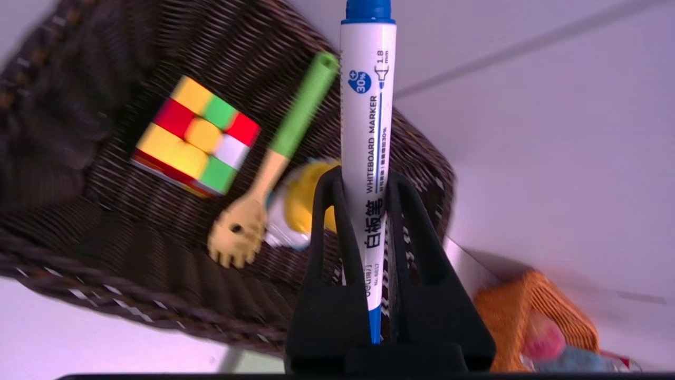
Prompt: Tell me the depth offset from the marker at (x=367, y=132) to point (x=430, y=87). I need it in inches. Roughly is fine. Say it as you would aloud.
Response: Six inches.

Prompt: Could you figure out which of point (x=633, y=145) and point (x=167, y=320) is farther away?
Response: Point (x=633, y=145).

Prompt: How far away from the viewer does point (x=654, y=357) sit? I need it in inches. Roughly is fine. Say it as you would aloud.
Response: Twenty-three inches.

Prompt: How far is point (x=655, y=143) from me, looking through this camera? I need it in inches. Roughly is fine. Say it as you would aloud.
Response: Nine inches.

